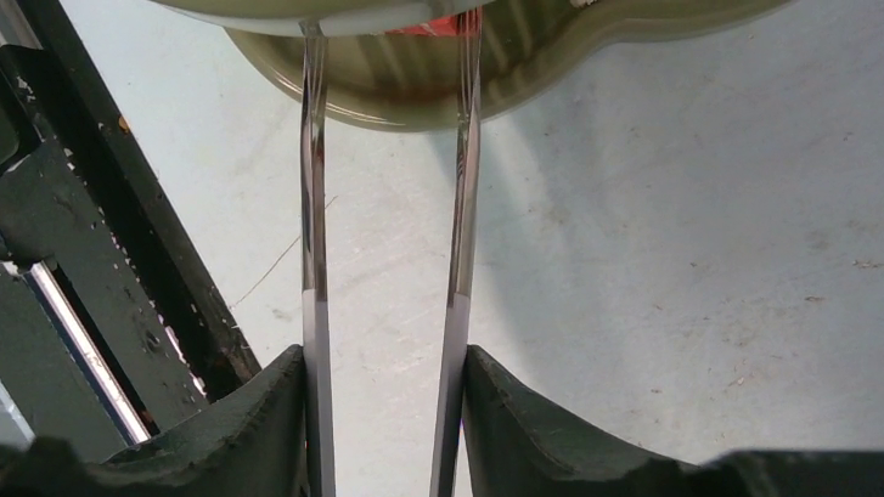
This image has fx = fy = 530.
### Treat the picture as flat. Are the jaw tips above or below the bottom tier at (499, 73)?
below

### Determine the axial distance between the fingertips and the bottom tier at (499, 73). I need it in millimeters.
94 millimeters

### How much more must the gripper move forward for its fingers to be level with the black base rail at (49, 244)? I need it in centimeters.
10.0 centimeters

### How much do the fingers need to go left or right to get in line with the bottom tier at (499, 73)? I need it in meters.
right by 0.040 meters

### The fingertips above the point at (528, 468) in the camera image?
yes

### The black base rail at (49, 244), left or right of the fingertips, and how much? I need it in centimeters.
left by 16.6 centimeters

